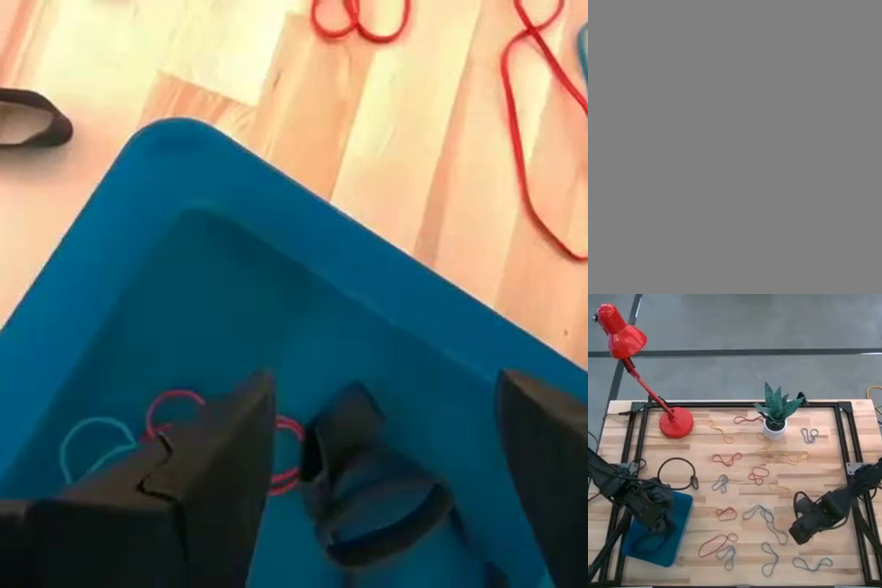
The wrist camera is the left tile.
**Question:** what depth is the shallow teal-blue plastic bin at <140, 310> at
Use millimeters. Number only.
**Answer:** 222

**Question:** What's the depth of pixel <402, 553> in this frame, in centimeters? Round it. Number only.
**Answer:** 20

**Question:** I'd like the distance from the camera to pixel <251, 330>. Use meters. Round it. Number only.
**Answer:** 0.23

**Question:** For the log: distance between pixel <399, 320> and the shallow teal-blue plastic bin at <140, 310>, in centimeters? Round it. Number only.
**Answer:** 11

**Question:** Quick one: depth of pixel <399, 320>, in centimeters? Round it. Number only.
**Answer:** 23

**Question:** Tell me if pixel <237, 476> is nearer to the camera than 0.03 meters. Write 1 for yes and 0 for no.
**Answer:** 0

